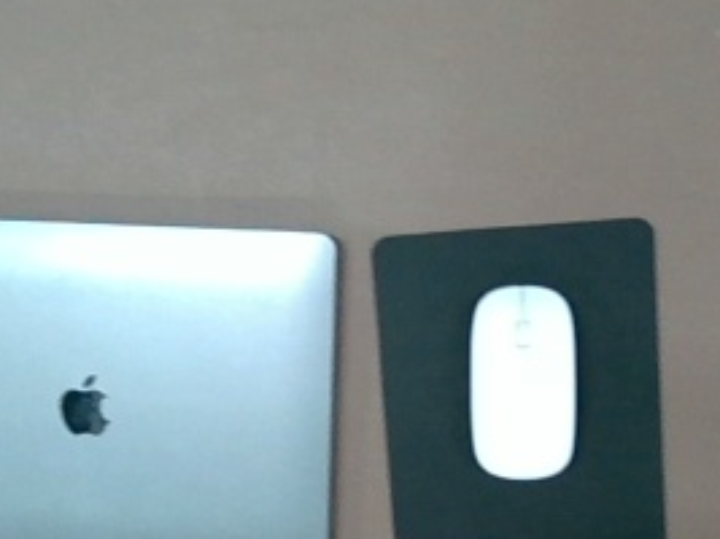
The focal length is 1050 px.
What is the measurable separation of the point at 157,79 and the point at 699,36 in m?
0.312

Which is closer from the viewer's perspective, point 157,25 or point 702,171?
point 702,171

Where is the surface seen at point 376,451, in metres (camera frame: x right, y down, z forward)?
(0.010, 0.110, 0.625)

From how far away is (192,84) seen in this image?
63.9 centimetres

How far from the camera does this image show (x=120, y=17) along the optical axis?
64.4 cm

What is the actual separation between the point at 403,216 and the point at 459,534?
0.193 metres

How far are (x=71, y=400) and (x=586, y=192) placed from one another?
0.331 meters

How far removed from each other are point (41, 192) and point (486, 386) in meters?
0.290

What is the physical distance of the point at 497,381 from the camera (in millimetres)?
595

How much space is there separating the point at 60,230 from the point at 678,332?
1.209 feet

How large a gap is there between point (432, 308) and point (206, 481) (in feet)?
0.564

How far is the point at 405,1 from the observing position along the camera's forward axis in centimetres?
62.1

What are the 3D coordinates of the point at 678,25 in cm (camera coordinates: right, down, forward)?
(18.0, -13.6, 59.9)

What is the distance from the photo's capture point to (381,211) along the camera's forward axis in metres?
0.623

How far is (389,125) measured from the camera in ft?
2.042

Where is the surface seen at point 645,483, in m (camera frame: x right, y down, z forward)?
(0.170, 0.127, 0.601)

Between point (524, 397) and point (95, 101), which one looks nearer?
point (524, 397)

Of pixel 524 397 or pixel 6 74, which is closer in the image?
pixel 524 397

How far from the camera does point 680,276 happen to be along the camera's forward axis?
1.966 ft

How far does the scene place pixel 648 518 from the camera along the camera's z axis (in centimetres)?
60.2

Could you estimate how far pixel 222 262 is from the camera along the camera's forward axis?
2.053ft
